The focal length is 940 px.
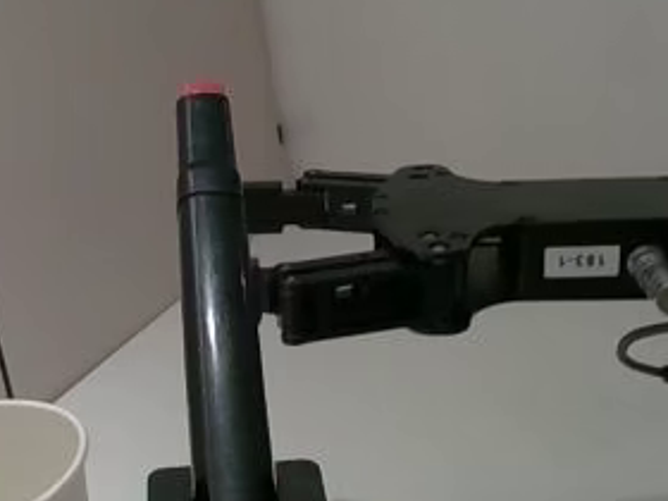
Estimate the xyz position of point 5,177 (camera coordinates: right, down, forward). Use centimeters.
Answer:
(-19.4, -4.3, 53.8)

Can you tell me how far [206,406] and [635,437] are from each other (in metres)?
0.373

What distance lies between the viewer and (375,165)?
0.834m

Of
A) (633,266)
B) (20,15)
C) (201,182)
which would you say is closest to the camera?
(201,182)

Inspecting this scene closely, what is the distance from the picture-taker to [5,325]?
1.783 ft

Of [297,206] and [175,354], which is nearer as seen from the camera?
[297,206]

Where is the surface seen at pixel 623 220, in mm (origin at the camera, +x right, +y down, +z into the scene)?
(84, -9, 292)

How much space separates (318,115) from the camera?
0.837 meters

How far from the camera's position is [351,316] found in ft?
0.897

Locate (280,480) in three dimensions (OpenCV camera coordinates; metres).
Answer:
(-0.010, 0.040, 0.167)

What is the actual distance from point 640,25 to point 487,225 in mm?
478

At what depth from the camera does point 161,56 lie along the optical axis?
0.685 metres

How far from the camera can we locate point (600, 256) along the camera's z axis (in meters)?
0.295

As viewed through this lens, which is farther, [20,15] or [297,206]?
[20,15]

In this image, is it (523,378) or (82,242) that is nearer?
(523,378)

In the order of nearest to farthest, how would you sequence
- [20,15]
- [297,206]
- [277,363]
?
[297,206]
[20,15]
[277,363]

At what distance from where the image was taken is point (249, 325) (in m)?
0.180

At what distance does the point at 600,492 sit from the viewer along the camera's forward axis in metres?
0.456

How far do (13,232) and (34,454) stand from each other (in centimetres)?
24.5

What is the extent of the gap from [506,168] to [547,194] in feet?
1.587

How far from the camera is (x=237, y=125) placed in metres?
0.799

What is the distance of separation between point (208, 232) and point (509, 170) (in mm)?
627

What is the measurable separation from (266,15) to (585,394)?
444 millimetres
